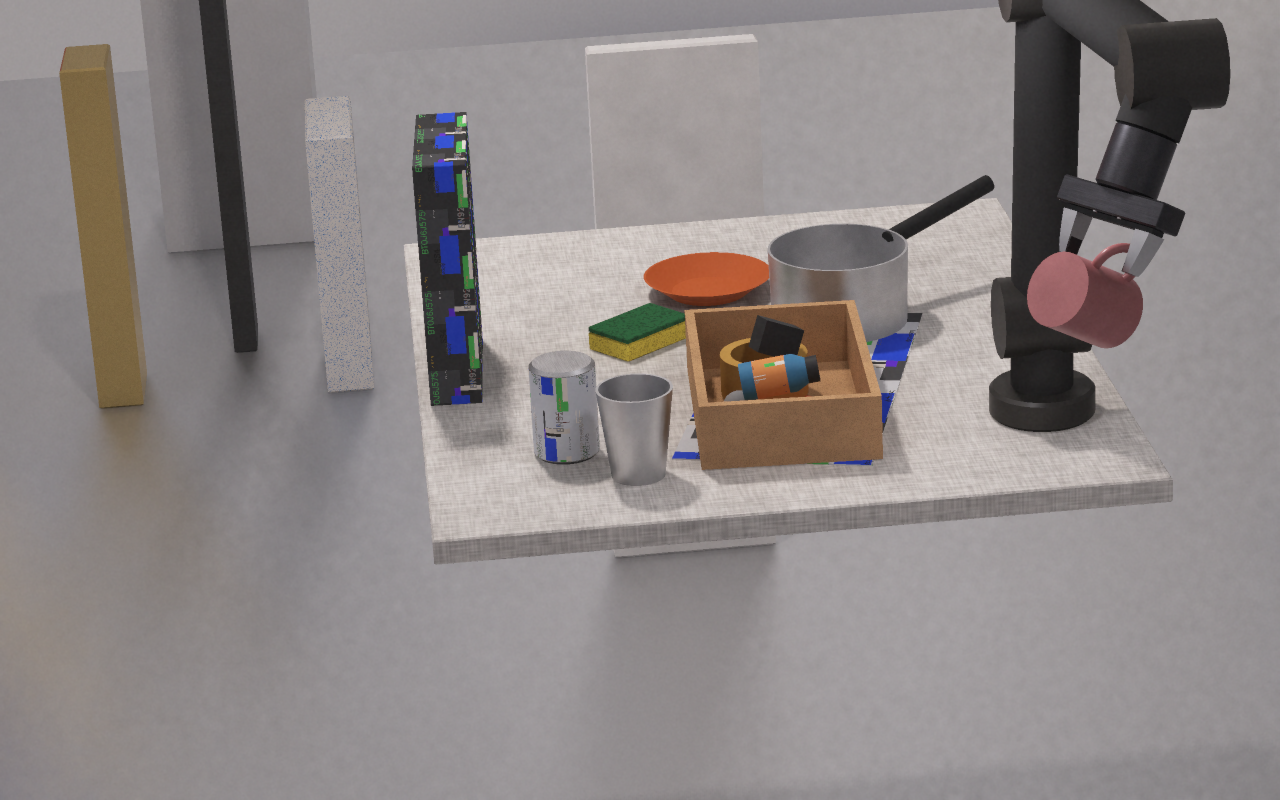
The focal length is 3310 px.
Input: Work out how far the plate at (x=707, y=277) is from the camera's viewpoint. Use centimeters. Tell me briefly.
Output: Roughly 419 cm from the viewpoint.
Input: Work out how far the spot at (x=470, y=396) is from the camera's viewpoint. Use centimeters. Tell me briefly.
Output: Roughly 384 cm from the viewpoint.
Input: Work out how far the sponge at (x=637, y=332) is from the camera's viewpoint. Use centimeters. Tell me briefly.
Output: Roughly 395 cm from the viewpoint.
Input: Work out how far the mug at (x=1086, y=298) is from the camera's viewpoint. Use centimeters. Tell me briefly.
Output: Roughly 332 cm from the viewpoint.
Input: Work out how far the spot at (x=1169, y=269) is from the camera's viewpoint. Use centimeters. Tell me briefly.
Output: Roughly 651 cm from the viewpoint.
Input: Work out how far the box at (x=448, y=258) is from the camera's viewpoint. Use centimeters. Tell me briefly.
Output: Roughly 378 cm from the viewpoint.
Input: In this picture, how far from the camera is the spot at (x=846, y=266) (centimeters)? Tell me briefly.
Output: Somewhere near 409 cm.
